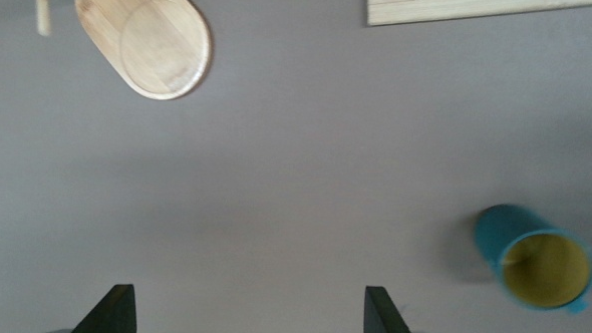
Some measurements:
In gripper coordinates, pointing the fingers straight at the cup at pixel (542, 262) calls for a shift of 30.7 cm right and 7.3 cm down.
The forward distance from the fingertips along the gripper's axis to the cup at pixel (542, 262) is 25.8 cm.
